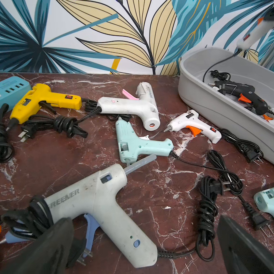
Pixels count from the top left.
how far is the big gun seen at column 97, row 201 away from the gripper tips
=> My estimate: 14.8 cm.
